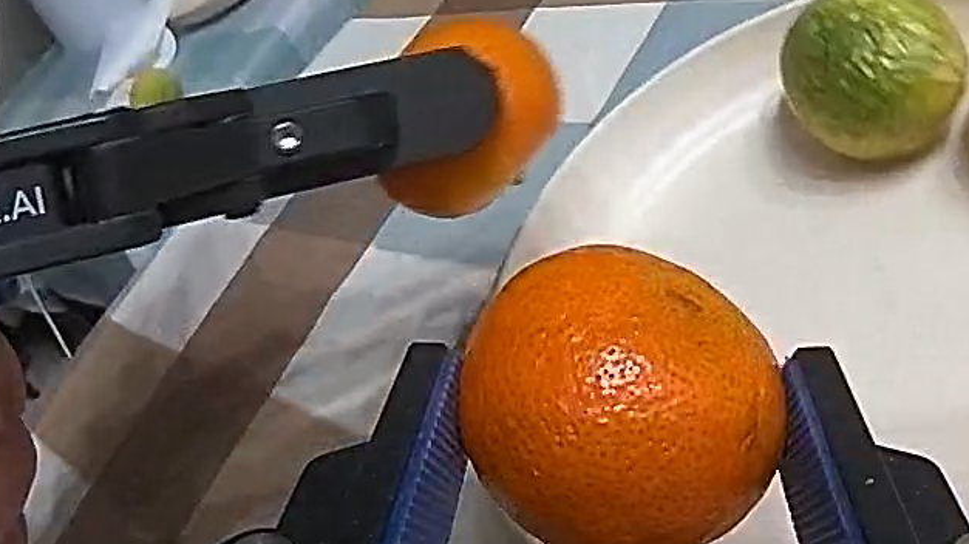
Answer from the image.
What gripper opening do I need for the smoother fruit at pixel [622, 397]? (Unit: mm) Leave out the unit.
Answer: 39
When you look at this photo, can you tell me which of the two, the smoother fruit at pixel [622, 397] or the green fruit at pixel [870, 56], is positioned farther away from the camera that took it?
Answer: green fruit
